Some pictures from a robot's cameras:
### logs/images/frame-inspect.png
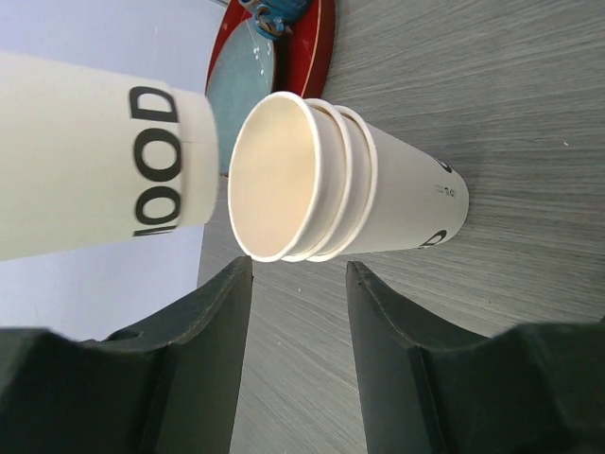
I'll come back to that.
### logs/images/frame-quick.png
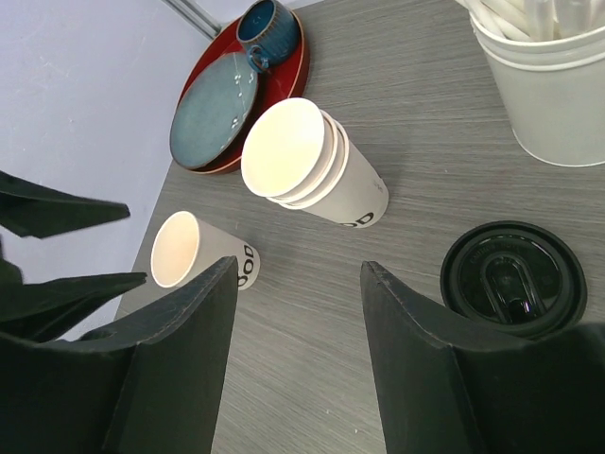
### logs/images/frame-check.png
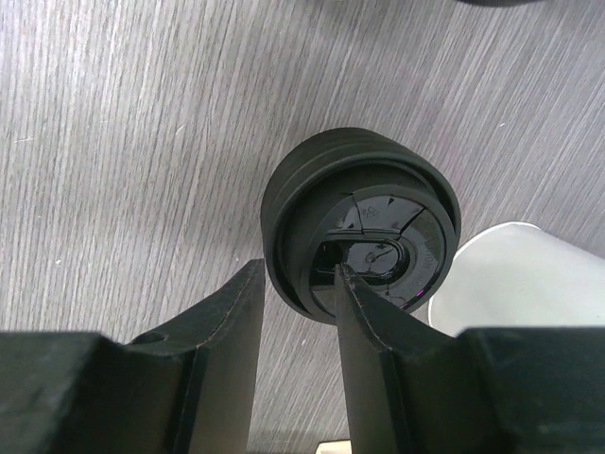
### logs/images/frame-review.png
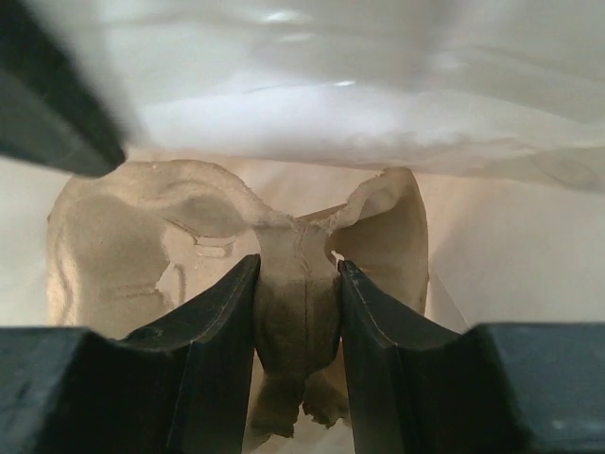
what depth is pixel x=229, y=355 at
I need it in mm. 90
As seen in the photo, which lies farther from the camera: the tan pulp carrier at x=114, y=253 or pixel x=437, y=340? tan pulp carrier at x=114, y=253
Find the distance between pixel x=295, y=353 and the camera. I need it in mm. 119
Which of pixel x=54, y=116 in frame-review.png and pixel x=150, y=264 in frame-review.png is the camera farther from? pixel x=150, y=264 in frame-review.png
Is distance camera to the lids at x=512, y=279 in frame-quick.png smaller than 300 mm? yes
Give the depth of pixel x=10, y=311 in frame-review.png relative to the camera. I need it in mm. 288
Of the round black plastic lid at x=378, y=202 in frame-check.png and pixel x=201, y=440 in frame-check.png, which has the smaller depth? pixel x=201, y=440 in frame-check.png
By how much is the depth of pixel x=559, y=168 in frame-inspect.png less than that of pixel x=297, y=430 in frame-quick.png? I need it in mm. 169
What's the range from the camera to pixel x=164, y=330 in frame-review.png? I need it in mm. 78
